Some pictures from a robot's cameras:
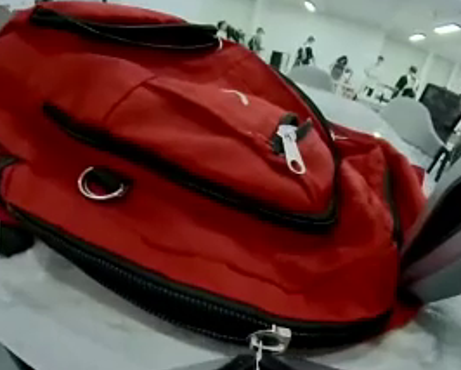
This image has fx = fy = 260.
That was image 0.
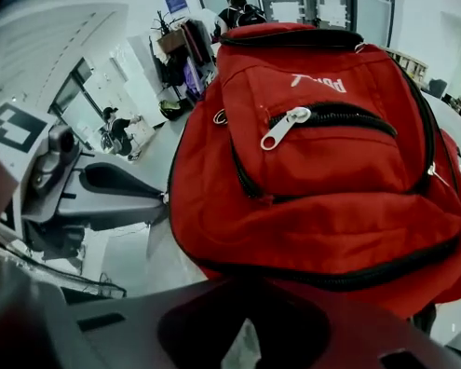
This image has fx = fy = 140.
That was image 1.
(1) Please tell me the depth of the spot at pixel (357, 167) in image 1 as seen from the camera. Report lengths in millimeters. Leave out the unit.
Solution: 81
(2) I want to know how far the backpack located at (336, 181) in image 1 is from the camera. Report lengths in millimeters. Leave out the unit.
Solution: 87
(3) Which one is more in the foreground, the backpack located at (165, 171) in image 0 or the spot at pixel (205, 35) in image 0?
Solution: backpack located at (165, 171) in image 0
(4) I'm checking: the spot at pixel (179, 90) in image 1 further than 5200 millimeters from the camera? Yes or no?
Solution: no
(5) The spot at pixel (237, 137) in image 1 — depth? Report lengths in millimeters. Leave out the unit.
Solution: 130
